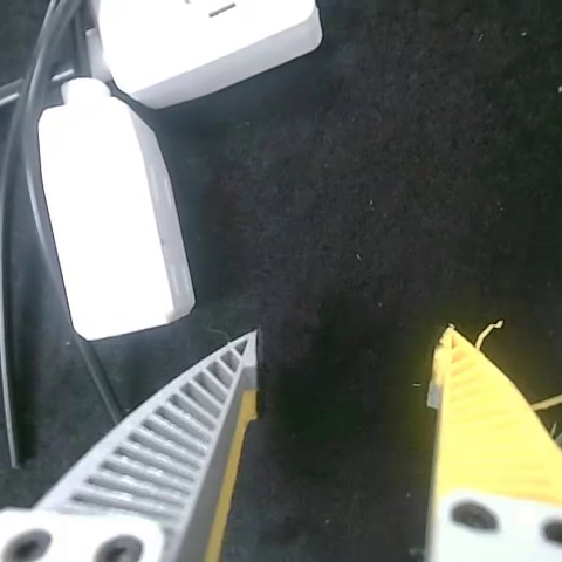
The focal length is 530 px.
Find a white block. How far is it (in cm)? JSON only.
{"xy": [207, 48], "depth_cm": 11.8}
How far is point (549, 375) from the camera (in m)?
0.141
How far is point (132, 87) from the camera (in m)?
0.123
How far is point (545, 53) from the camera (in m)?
0.141
